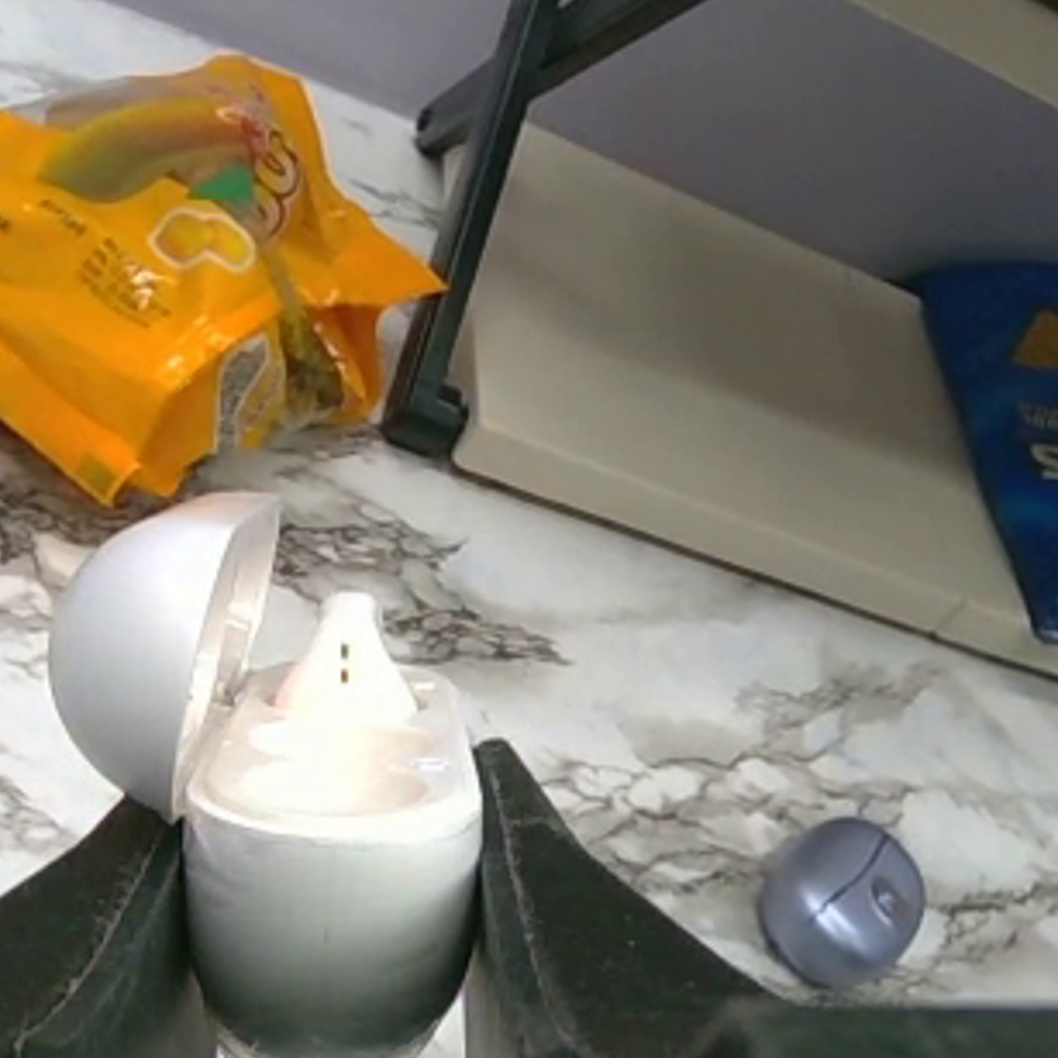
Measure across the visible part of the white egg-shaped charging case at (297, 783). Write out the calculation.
Physical size: about 4.8 cm
Edges: (163, 515), (424, 1036)
Size in pixels = sqrt((424 - 163)^2 + (1036 - 515)^2) = 583 px
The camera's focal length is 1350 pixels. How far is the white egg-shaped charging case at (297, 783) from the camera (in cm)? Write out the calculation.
Distance = focal length * physical size / size in pixels = 1350 * 4.8 / 583 = 11.1 cm
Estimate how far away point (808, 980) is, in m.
0.427
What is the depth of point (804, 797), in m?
0.485
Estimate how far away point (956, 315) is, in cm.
71.6
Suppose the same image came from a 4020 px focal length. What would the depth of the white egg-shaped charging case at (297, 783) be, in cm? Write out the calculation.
Distance = focal length * physical size / size in pixels = 4020 * 4.8 / 583 = 33.1 cm
